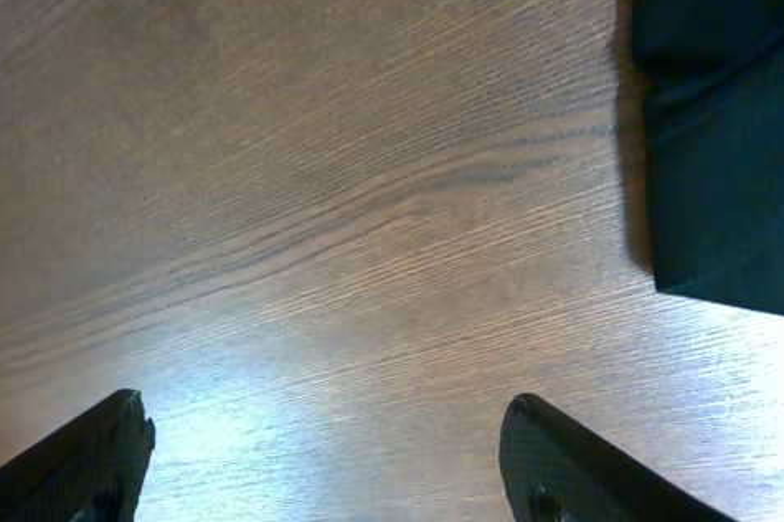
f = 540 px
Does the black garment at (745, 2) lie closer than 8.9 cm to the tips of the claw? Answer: No
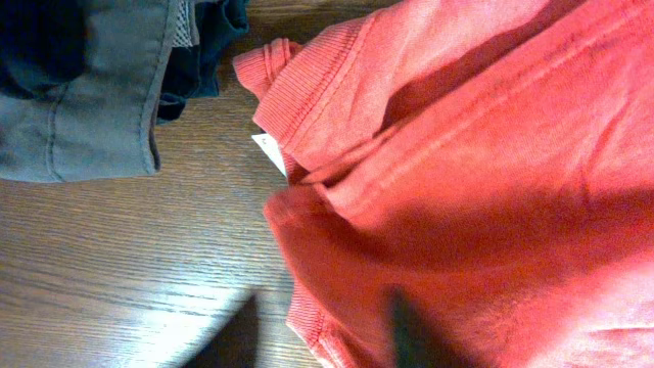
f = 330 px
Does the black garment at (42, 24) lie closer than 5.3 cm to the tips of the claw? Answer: No
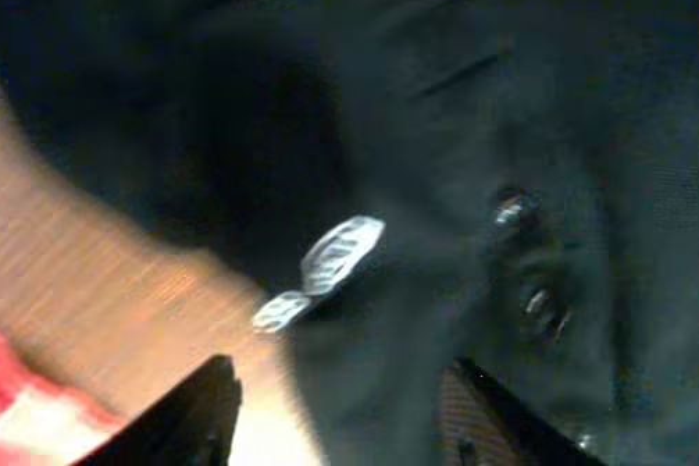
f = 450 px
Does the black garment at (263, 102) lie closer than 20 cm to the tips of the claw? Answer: Yes
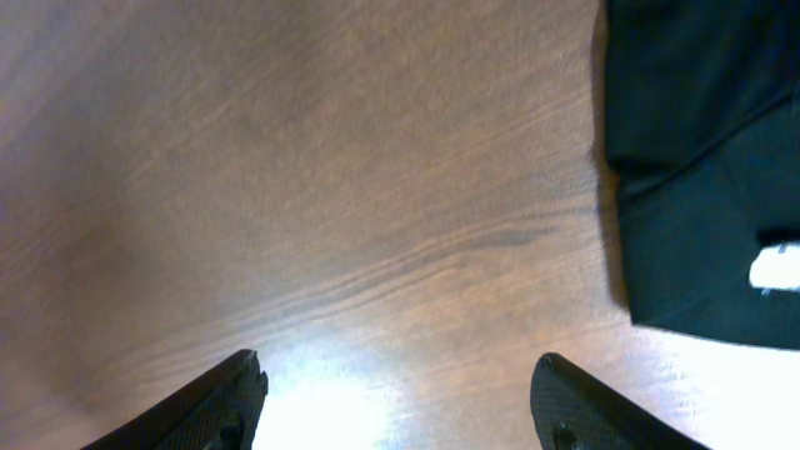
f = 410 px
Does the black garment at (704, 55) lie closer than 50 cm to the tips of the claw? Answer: Yes
